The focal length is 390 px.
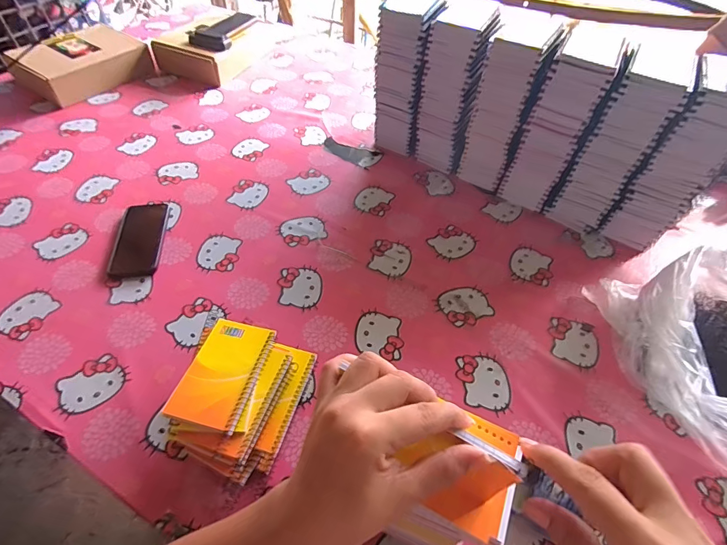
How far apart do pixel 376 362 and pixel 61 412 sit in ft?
1.603

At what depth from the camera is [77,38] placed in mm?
1048

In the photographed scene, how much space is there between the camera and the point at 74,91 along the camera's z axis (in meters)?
0.984

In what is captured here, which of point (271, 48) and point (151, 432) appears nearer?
point (151, 432)

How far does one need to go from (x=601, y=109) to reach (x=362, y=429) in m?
0.651

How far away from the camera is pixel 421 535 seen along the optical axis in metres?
0.441

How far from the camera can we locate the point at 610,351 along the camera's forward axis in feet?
1.960

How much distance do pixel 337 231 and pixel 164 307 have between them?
31.8 centimetres

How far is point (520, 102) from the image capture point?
0.681 meters

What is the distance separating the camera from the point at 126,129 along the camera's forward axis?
90.8 centimetres

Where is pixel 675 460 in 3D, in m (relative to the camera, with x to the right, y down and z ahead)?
(0.398, 0.239, 0.502)

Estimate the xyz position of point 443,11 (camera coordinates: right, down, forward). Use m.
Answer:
(0.142, -0.463, 0.698)

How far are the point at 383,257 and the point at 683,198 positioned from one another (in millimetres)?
506

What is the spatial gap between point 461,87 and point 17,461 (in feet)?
5.548

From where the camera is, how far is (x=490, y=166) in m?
0.794

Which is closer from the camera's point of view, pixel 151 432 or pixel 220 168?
pixel 151 432

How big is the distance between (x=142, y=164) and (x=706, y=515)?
108.5cm

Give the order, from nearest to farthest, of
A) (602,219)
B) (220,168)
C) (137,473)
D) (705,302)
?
(137,473), (705,302), (602,219), (220,168)

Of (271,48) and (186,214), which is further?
(271,48)

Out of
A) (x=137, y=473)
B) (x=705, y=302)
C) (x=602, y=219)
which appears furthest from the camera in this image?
(x=602, y=219)

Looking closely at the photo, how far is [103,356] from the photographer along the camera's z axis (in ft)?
1.859

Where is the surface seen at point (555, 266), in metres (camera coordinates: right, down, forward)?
(0.344, -0.011, 0.705)

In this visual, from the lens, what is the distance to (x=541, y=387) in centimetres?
56.5
